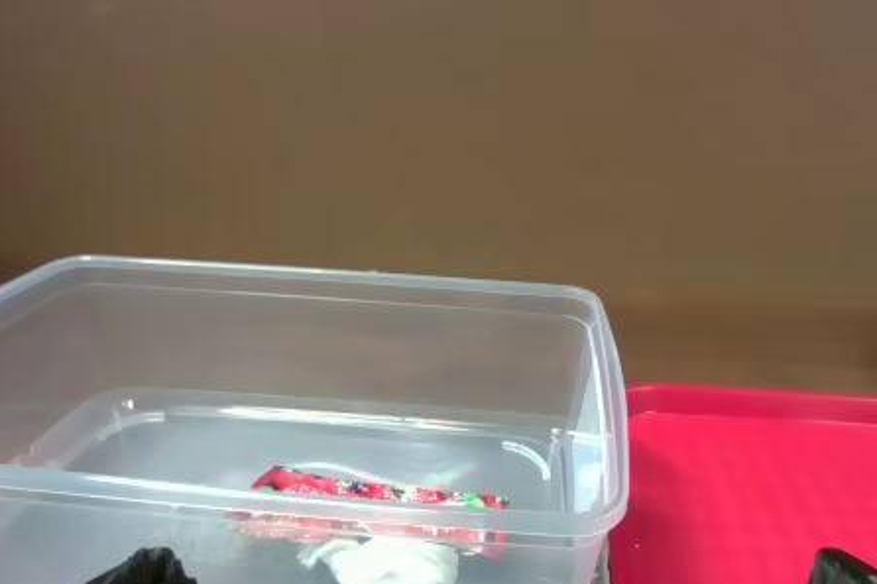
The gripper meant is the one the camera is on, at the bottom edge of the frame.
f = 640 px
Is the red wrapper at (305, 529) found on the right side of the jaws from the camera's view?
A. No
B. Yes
A.
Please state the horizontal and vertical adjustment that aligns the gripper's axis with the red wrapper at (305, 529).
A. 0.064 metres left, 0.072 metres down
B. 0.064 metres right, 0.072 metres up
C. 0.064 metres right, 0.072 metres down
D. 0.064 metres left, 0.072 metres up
A.
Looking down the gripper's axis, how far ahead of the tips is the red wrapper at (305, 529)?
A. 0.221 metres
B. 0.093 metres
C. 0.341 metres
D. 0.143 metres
B.
